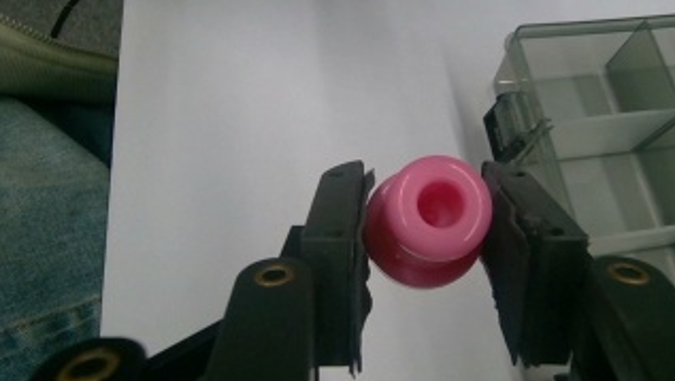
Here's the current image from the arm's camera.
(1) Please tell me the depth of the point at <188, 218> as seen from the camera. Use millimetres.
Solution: ~214 mm.
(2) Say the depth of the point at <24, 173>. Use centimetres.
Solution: ~23.7 cm.
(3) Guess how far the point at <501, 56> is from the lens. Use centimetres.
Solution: ~23.8 cm.
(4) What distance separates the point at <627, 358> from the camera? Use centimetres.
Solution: ~5.2 cm.
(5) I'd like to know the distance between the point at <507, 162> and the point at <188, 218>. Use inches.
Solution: ~5.7 in.
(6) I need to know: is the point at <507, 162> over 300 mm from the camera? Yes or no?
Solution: No.
